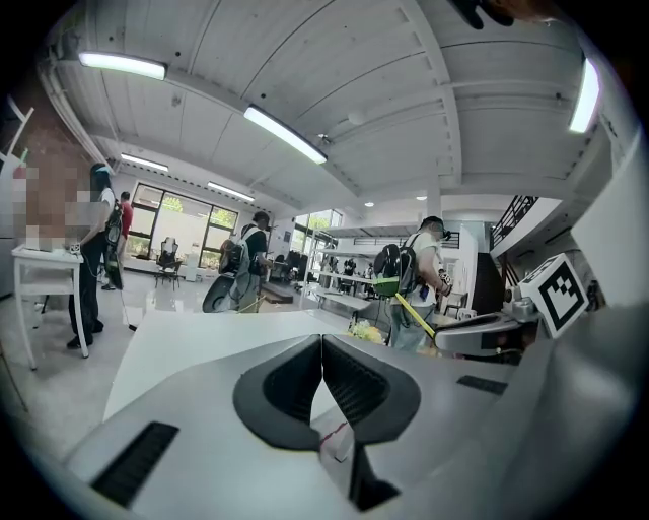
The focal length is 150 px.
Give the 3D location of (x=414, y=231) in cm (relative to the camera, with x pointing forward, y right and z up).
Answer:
(208.9, 139.7, 48.4)

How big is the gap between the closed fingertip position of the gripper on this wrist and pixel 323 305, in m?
3.680

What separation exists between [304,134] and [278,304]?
3649 millimetres

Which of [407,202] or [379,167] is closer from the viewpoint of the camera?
[379,167]

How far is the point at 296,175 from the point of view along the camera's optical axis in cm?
294.3

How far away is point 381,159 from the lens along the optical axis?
207.5cm

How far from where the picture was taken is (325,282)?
3539 millimetres

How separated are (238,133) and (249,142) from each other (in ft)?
0.821

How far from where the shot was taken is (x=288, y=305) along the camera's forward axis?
3.891 meters

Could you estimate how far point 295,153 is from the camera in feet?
7.497

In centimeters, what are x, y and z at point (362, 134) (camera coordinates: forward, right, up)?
(165.7, 54.1, 171.7)

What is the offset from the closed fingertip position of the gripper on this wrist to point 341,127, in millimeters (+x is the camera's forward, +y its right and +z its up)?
(1508, 245, 1838)

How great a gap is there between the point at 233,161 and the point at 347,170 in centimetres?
228.5

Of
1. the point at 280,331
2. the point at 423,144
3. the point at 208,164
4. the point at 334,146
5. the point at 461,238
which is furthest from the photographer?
the point at 461,238

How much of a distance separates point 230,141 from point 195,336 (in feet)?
9.919

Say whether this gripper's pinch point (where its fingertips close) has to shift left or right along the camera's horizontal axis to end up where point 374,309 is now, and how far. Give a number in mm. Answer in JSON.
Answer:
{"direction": "right", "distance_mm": 683}

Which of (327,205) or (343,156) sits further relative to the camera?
(327,205)

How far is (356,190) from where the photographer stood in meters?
2.972

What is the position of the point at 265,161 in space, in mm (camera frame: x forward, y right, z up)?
(2553, -1100, 1959)

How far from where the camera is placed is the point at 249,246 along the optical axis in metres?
1.473

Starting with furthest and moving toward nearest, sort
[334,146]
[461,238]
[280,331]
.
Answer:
[461,238], [334,146], [280,331]

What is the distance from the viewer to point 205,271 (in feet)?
13.474

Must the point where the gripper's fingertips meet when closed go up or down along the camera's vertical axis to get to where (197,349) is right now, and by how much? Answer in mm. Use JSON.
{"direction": "down", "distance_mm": 198}

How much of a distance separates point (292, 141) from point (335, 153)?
0.863 meters

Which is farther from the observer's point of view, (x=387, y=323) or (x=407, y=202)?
(x=407, y=202)

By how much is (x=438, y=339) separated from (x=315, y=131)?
250.3 centimetres

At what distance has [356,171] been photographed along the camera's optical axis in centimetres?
249.3
